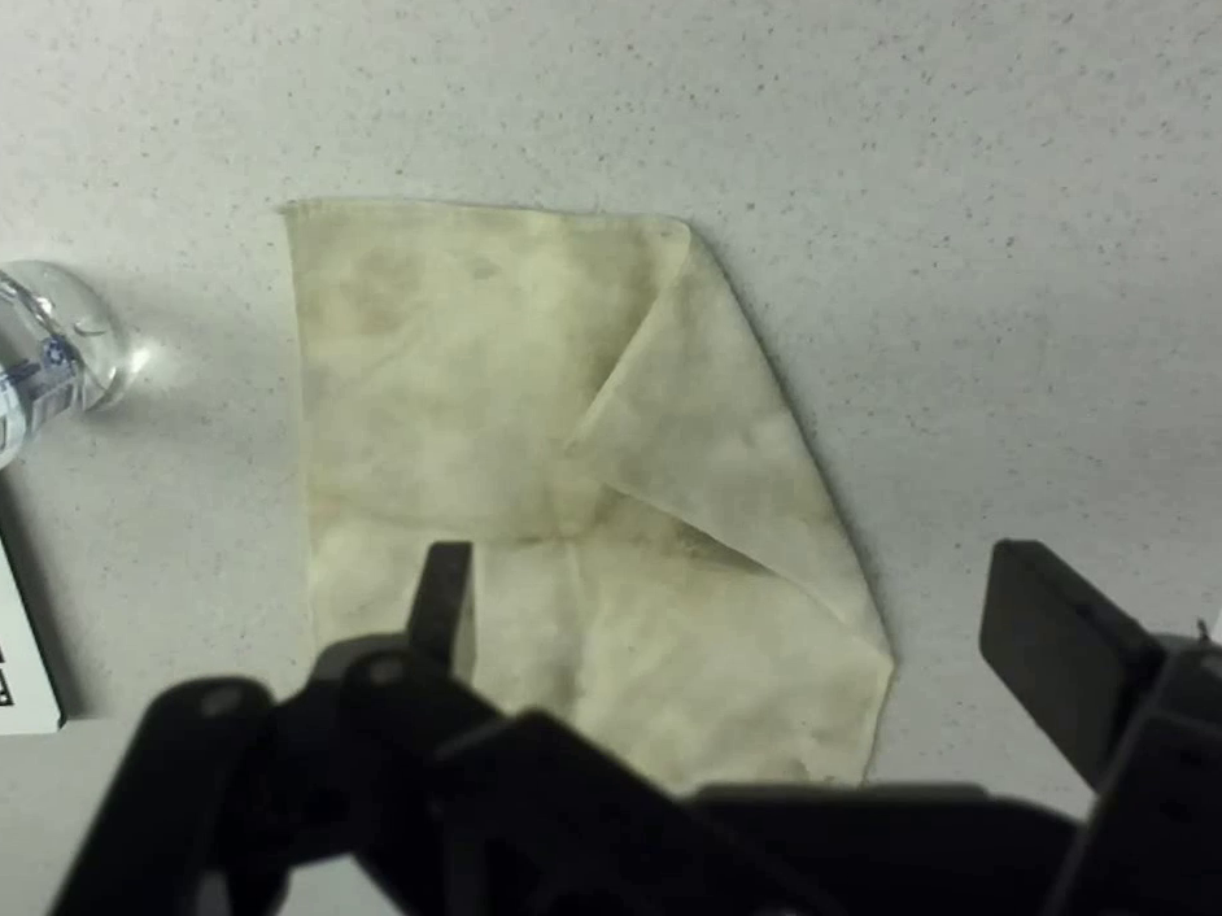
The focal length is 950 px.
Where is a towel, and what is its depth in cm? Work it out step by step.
Pixel: (537, 463)
Endpoints: (304, 502), (825, 481)
Apparent span = sqrt((825 - 304)^2 + (502 - 481)^2) = 521 px
Actual span: about 24.1 cm
Distance from the camera = focal length * actual span / apparent span = 950 * 24.1 / 521 = 43.9 cm
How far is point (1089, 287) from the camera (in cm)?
37.6
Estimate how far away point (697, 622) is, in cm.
45.9
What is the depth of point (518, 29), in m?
0.36
